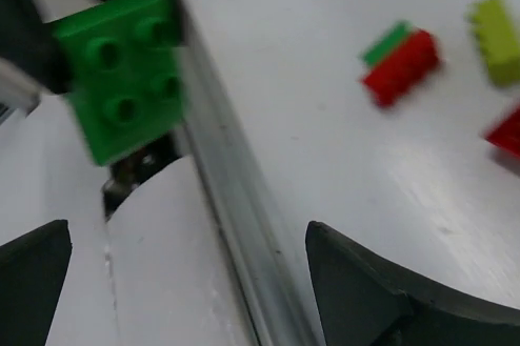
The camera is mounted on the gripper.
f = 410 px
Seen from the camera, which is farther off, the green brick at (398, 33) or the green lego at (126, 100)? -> green brick
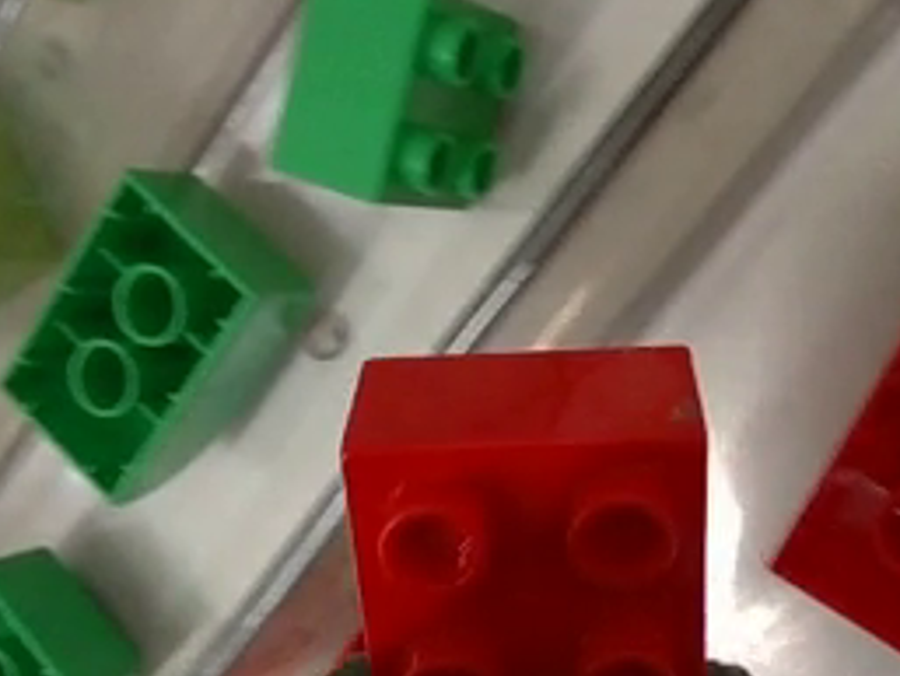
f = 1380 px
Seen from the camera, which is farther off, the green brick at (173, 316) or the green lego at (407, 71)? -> green brick
